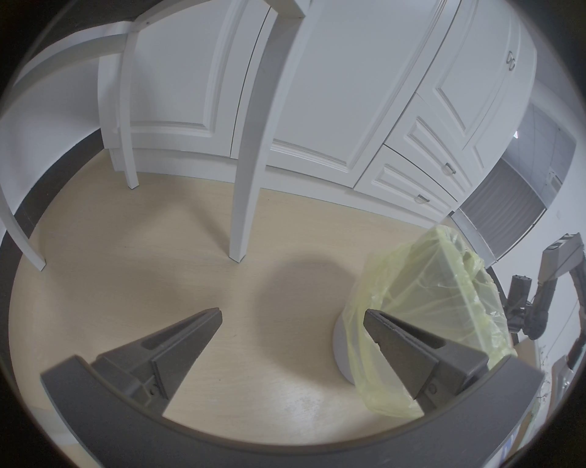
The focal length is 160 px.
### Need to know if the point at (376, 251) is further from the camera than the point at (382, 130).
Yep.

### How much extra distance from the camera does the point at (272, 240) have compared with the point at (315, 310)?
My estimate is 77 millimeters.

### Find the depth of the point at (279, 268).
It's roughly 322 millimeters from the lens.

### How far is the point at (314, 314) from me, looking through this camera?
It's 282 millimeters away.

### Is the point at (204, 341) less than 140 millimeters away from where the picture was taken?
Yep.

